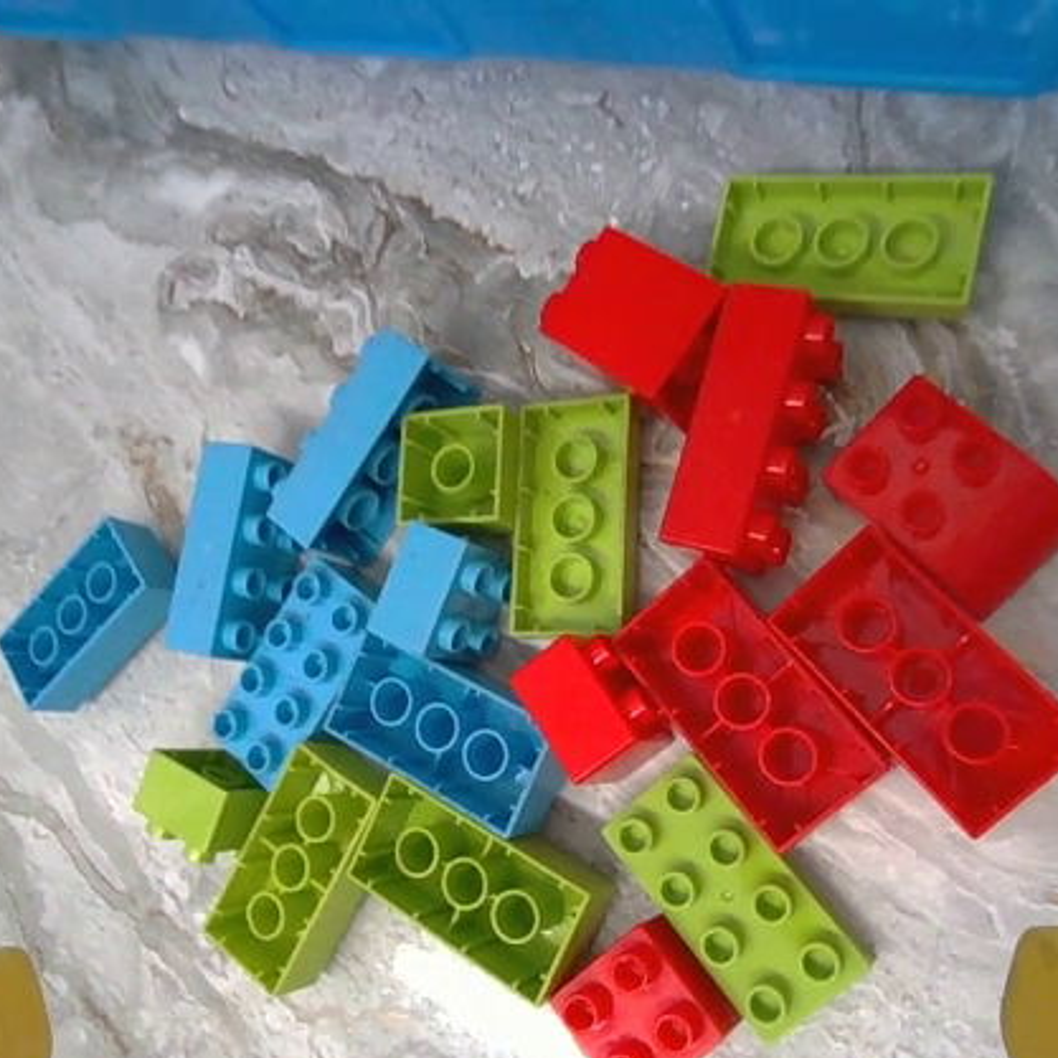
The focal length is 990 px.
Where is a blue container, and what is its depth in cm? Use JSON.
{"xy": [1021, 49], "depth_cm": 20.6}
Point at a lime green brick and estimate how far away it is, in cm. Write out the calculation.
Location: (518, 907)
Edges: (371, 821), (582, 948)
Apparent span = √((582 − 371)² + (948 − 821)²) = 246 px
Actual span ≈ 6.6 cm
Distance = focal length × actual span ÷ apparent span = 990 × 6.6 ÷ 246 = 26.6 cm
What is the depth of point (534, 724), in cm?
24.9
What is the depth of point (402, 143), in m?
0.320
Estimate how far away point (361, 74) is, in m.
0.331
